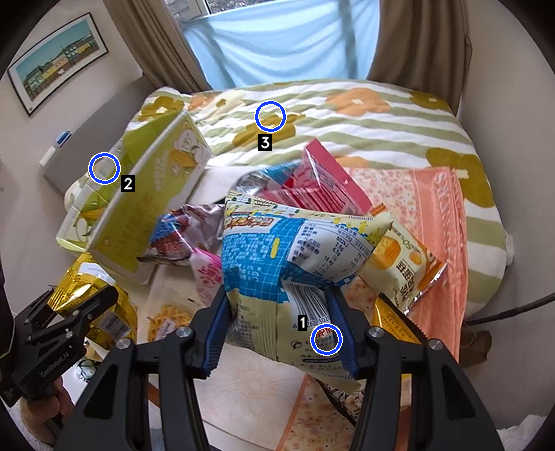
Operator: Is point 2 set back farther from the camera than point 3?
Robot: no
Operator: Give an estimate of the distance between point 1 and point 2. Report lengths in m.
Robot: 0.549m
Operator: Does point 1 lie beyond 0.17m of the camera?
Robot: no
